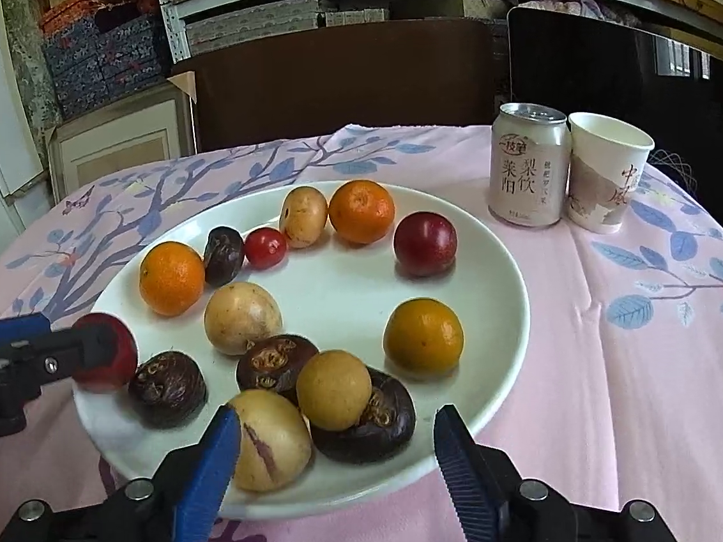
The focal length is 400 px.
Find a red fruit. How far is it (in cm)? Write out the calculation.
Pixel: (423, 239)
Edge pixels: (425, 212), (425, 276)
Apparent size = 276 − 212 = 64 px
Actual size ≈ 3.8 cm
Distance from the camera = focal length × actual size / apparent size = 400 × 3.8 / 64 = 23.8 cm
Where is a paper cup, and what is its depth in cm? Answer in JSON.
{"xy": [611, 150], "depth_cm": 21.2}
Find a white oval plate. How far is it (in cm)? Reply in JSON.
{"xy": [338, 294], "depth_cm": 24.5}
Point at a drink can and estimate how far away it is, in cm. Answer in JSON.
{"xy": [529, 165], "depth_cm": 24.7}
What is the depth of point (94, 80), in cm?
101.7
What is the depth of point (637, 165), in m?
0.211
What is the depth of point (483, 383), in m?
0.156
